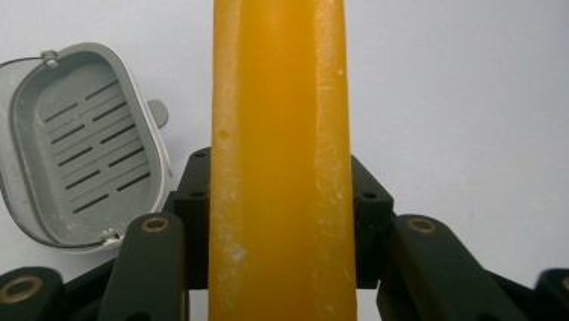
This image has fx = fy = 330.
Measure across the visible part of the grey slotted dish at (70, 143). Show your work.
True span ≈ 8.6 cm
Opposite edges: (2, 192), (143, 100)
Span in pixels = √((143 - 2)² + (192 - 100)²) = 168 px
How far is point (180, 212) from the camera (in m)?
0.084
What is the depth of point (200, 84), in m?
0.256
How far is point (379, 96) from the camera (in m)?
0.262
